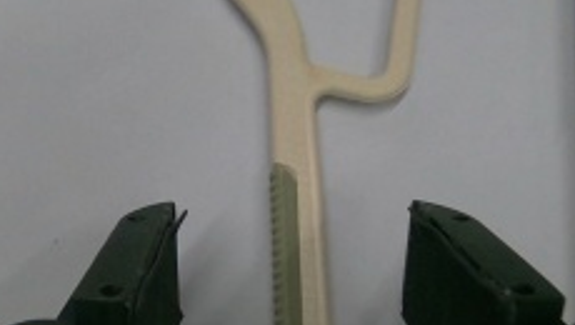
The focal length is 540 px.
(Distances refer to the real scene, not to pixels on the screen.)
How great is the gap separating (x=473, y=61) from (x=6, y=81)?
0.121 meters

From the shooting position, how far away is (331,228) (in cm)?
12.4

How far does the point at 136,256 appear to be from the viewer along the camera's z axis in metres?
0.076

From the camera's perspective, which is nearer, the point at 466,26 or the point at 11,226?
the point at 11,226

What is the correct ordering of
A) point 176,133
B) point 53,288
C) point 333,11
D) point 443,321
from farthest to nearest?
point 333,11
point 176,133
point 53,288
point 443,321

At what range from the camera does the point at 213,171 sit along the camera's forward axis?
12.7 centimetres

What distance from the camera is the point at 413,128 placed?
14.0 cm

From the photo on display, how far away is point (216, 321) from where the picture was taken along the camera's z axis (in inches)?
4.39

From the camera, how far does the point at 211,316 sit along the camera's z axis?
0.112 meters

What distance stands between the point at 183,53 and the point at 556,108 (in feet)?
0.318

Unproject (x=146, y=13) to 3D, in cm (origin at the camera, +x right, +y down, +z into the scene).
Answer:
(-3.8, -3.9, 14.6)

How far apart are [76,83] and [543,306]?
11.3 cm

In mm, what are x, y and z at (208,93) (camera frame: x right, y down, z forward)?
(-20, -17, 137)

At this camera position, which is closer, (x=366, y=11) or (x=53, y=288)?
(x=53, y=288)

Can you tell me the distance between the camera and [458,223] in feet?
0.294

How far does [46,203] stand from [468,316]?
0.091 meters

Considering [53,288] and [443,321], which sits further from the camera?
[53,288]

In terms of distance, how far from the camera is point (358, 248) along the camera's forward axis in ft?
0.405

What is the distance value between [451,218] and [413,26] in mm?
75

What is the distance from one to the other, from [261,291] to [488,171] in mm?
64

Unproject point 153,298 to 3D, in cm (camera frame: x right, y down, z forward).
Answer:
(-1.9, 2.0, 7.5)

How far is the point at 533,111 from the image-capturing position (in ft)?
0.481

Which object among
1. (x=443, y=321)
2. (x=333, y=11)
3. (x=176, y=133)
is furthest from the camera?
(x=333, y=11)
